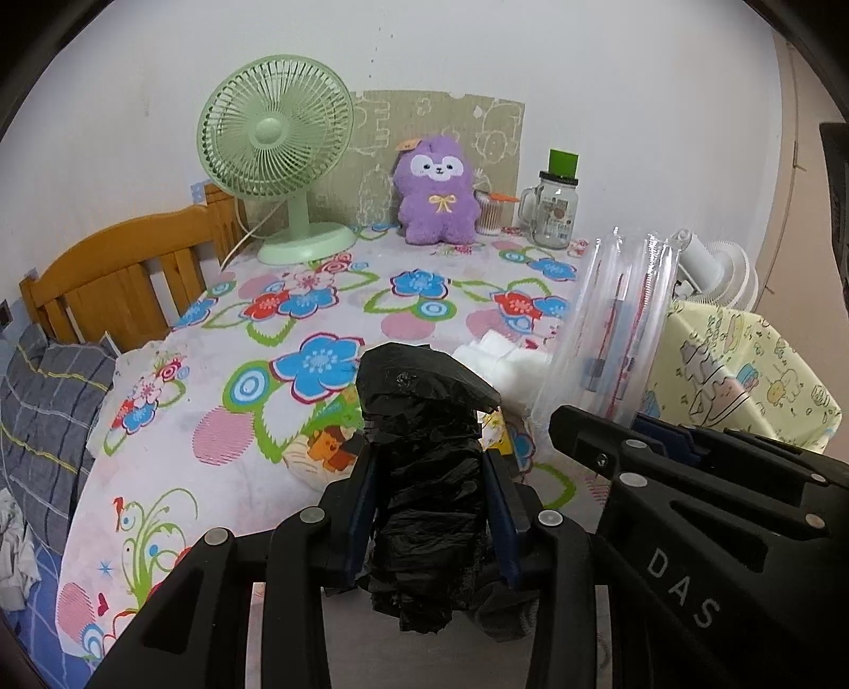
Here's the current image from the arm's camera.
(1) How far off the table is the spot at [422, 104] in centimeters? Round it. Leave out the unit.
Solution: 25
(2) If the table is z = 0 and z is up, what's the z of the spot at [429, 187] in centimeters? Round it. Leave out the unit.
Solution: 9
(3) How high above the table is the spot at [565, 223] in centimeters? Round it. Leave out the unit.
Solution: 5
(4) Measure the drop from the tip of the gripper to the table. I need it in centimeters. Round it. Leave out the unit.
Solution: 7
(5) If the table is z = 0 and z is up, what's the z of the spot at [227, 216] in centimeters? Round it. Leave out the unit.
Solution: 7
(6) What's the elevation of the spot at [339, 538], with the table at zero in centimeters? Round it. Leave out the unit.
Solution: 10
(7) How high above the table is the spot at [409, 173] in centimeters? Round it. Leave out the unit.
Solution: 11
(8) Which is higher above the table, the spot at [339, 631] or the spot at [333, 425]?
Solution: spot at [333, 425]
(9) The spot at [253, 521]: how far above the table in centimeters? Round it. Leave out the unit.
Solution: 0
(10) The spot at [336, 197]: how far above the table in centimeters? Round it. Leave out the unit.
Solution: 6
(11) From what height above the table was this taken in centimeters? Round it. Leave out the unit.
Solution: 18
